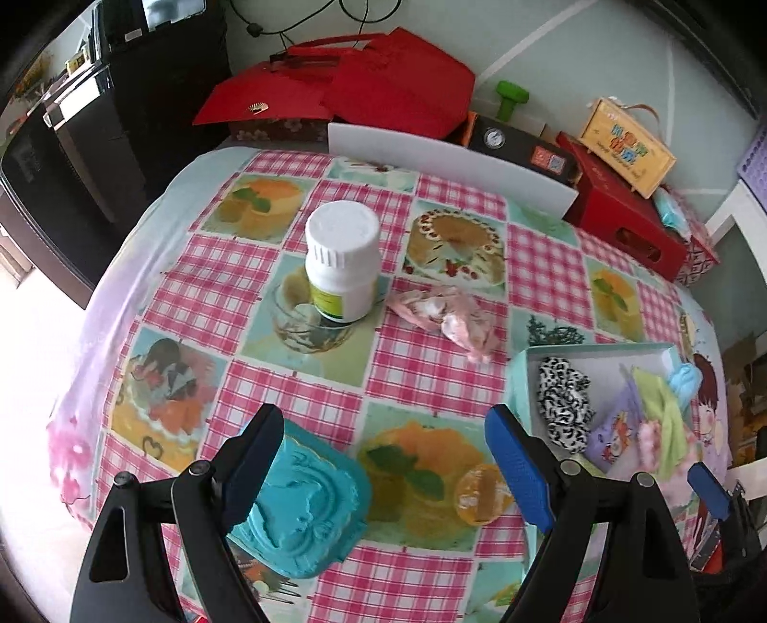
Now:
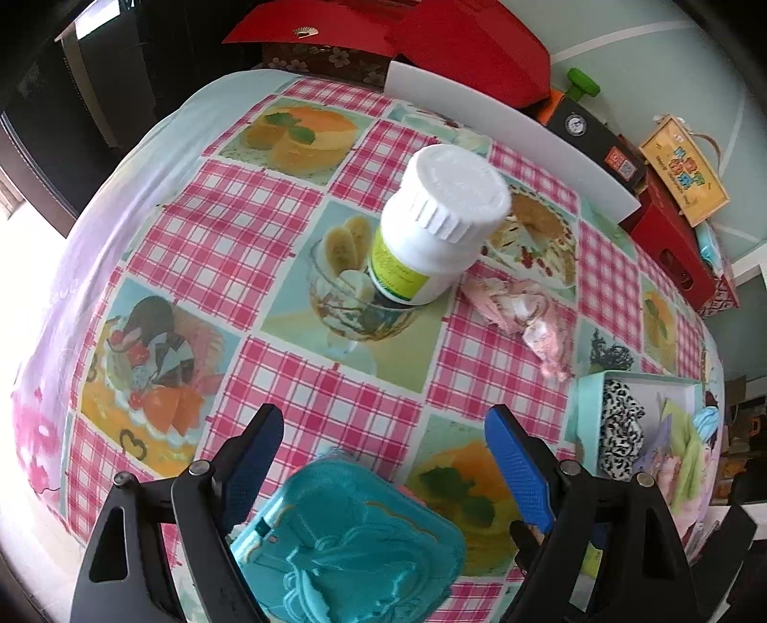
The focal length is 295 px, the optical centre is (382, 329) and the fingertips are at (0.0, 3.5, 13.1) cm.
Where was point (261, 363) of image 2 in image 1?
[243, 377]
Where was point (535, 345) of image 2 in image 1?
[453, 336]
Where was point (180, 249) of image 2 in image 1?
[180, 304]
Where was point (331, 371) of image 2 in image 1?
[292, 377]
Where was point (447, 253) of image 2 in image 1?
[343, 277]
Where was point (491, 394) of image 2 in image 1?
[423, 383]
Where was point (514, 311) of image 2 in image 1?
[427, 312]
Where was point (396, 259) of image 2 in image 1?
[317, 288]
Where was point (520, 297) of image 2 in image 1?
[430, 299]
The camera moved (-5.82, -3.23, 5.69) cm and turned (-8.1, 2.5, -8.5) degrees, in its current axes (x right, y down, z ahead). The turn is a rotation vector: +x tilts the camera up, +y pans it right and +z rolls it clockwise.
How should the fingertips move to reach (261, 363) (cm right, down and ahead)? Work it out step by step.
Same point in image 1: (243, 377)
Lens distortion: small
Corrected for the turn = (243, 377) rotated by (8.1, -2.5, 8.5) degrees = (226, 313)
Parallax in y = 313 - 363 = -50 px
Pixels from centre = 313 - 329 = -16 px
Depth = (focal length · move down - pixels from centre · move ahead) / parallax = (295 · (-3.23) - (-16) · 5.69) / (-50) = (-952.85 - (-91.04)) / (-50) = -861.81 / (-50) = 17.2 cm
Right of the camera ≈ -7.5 cm
Down from the camera ≈ 2.1 cm
From the fingertips = (right, down, depth) - fingertips = (-7.5, 2.1, 17.2) - (0.0, 3.5, 13.1) = (-7.5, -1.4, 4.1) cm
Would closing now pinch that exact spot? no
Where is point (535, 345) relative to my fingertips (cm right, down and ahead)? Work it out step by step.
Same point in image 1: (453, 336)
Lens distortion: too large to triangulate
Depth by eye ≈ 18.6 cm
Right of the camera ≈ 10.7 cm
Down from the camera ≈ 1.1 cm
From the fingertips = (right, down, depth) - fingertips = (10.7, 1.1, 18.6) - (0.0, 3.5, 13.1) = (10.7, -2.4, 5.5) cm
Would closing now pinch that exact spot? no
